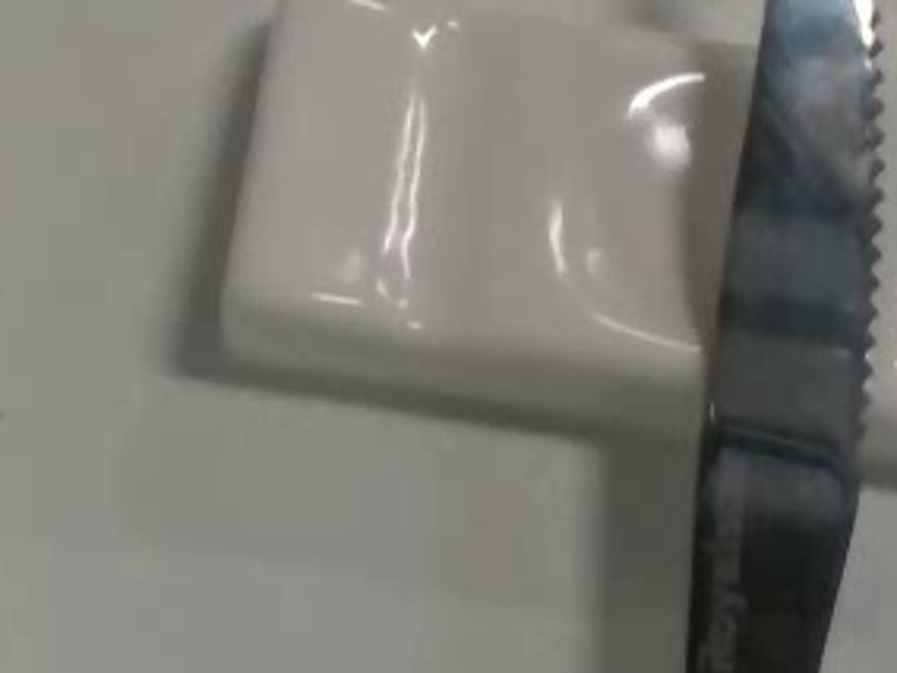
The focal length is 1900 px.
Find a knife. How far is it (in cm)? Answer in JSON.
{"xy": [791, 358], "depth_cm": 20.8}
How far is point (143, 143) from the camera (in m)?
0.228
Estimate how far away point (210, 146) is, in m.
0.228
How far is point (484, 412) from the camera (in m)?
0.226
